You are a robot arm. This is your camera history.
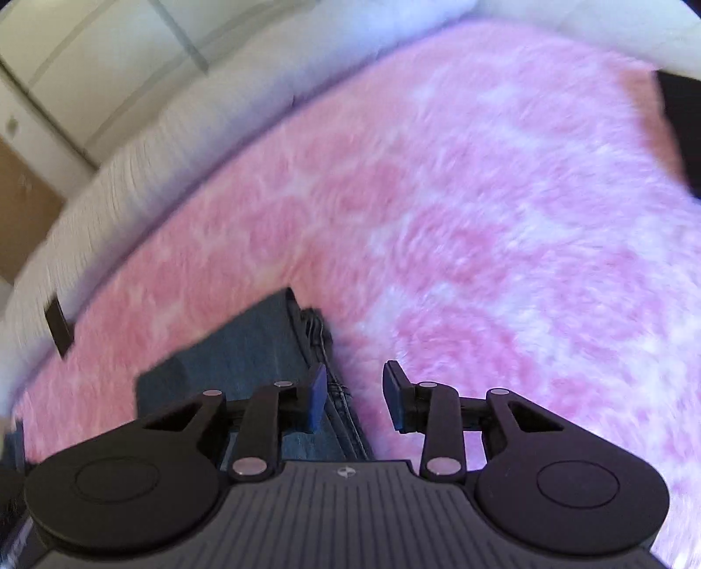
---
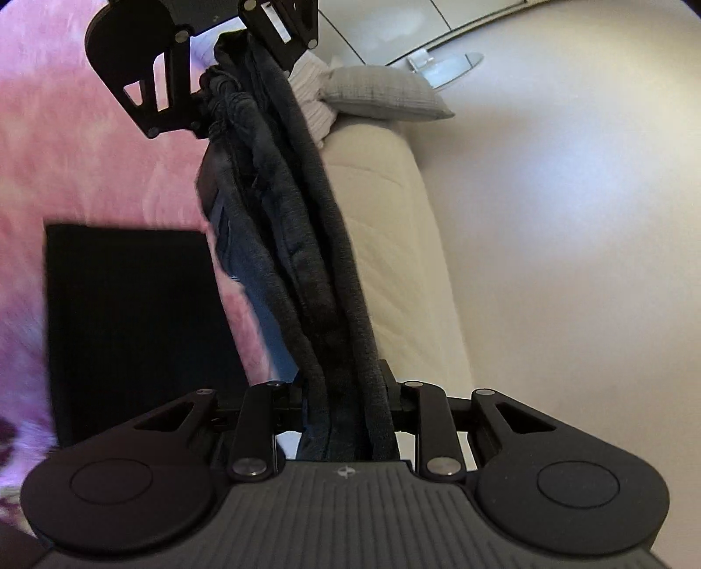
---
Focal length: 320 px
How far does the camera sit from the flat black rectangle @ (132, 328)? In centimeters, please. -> 27.6 cm or so.
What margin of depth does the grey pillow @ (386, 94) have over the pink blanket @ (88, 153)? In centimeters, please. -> I'd say 47.4 cm.
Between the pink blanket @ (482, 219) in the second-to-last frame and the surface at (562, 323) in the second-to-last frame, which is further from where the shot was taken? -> The farther one is the pink blanket @ (482, 219) in the second-to-last frame.
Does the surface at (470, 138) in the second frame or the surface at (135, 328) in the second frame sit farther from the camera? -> The surface at (470, 138) in the second frame is the more distant one.
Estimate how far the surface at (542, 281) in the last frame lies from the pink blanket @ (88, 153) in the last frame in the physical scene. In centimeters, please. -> roughly 75.9 cm
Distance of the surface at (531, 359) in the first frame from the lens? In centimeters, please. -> I'd estimate 21.2 cm.
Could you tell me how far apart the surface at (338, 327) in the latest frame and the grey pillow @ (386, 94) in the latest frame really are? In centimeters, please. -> ~90.6 cm
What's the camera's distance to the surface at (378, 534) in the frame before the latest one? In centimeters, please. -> Estimated at 4.0 cm.
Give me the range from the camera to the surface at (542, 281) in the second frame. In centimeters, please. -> The depth is 51.0 cm.
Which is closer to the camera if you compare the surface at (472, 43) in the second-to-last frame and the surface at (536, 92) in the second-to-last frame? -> The surface at (536, 92) in the second-to-last frame, it seems.
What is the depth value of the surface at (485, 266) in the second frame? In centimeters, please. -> 59.9 cm, roughly.
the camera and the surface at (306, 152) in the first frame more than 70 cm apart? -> Nope.
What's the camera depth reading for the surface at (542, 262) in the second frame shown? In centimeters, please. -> Approximately 52.7 cm.
